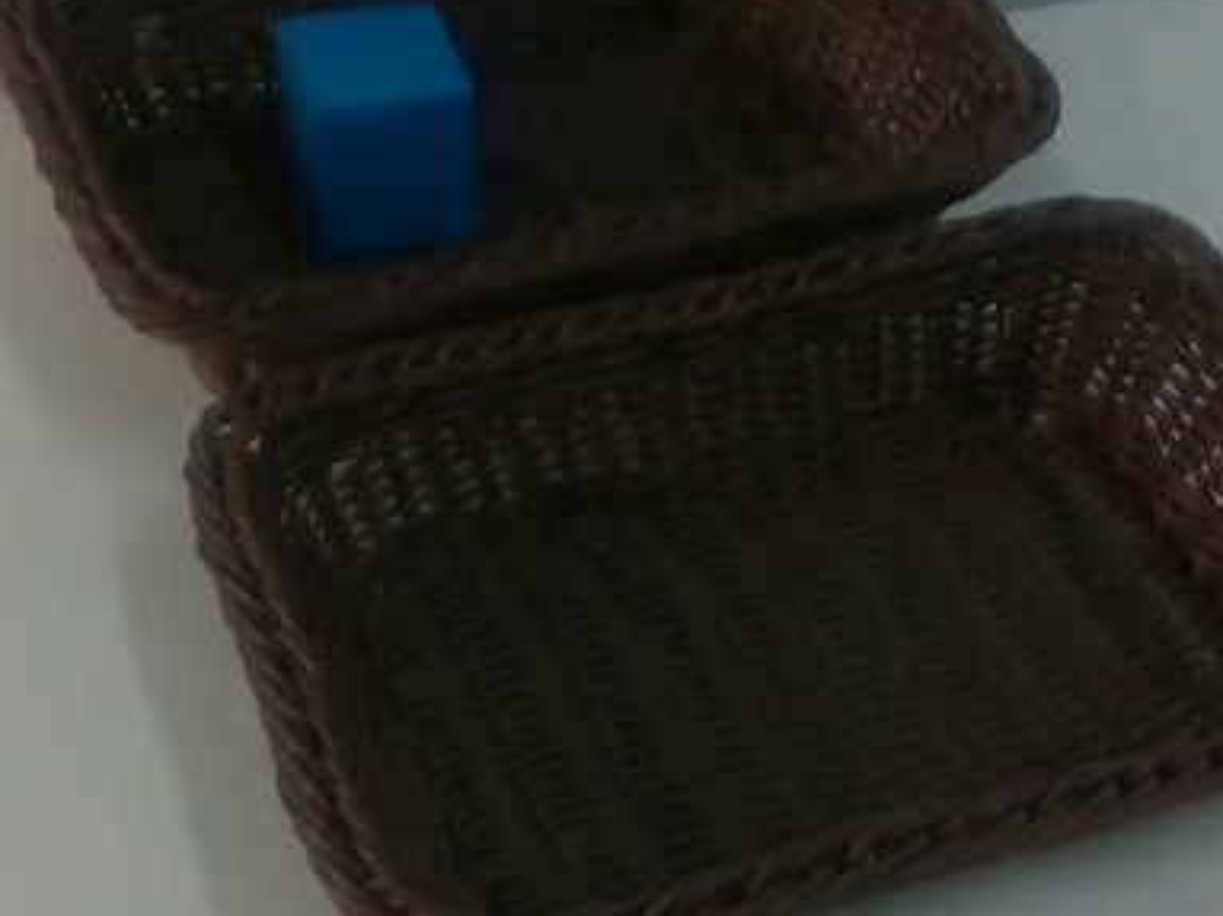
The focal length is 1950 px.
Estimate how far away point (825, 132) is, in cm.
65.7
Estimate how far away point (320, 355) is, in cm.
52.1
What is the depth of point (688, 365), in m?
0.538
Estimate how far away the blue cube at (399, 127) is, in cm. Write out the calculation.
Actual size ≈ 5.3 cm
Endpoints: (296, 143), (473, 116)
Apparent size = √((473 − 296)² + (143 − 116)²) = 179 px
Depth = focal length × actual size / apparent size = 1950 × 5.3 / 179 = 57.7 cm
